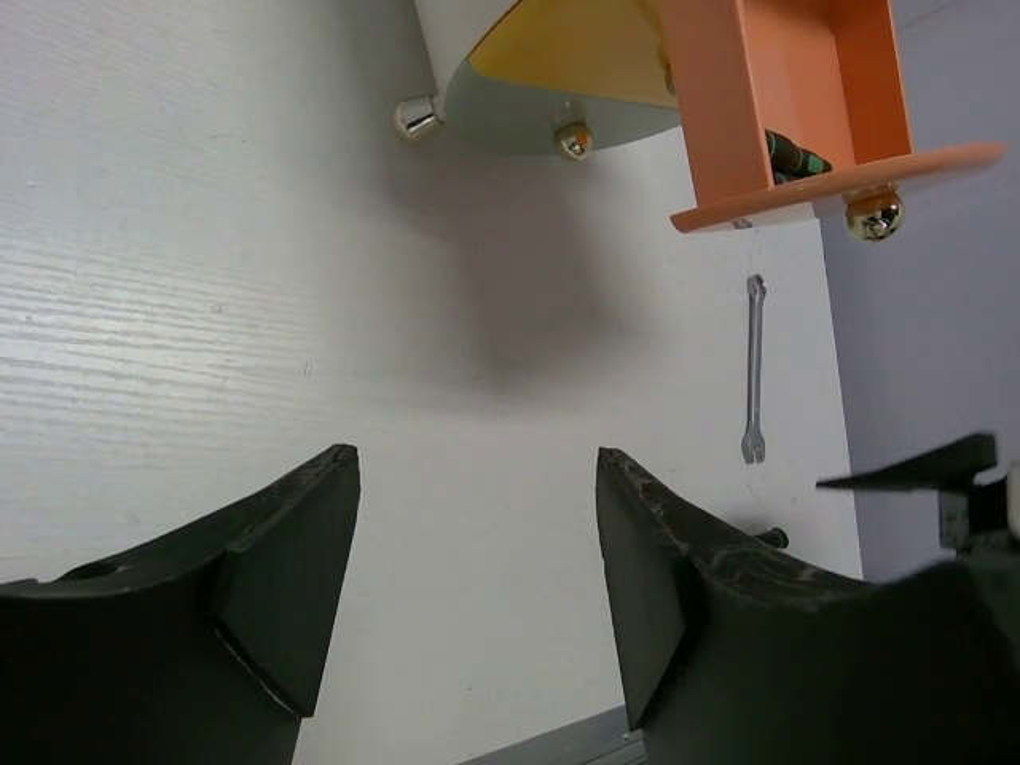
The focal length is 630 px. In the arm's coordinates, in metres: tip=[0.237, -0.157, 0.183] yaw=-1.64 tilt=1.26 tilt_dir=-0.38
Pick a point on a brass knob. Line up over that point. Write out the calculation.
Brass knob: pixel (872, 215)
Spot straight below the gripper: (223, 498)
Gap right in the image ≈ 0.183 m
Gap up in the image ≈ 0.117 m
Image right, in the arm's axes = (cos(yaw), sin(yaw)) = (cos(-1.64), sin(-1.64)) = (-0.069, -0.998)
Image up, in the arm's axes = (-sin(yaw), cos(yaw)) = (0.998, -0.069)
Move = gap right × image right + gap up × image up = 0.183 × (-0.069, -0.998) + 0.117 × (0.998, -0.069) = (0.104, -0.191) m
Goal = tip + move = (0.237, -0.157) + (0.104, -0.191) = (0.341, -0.348) m
Length of the move = √(0.104² + (-0.191)²) = 0.217 m
Lined up before the move (within 0.02 m)? 0.217 ≥ 0.02, so no
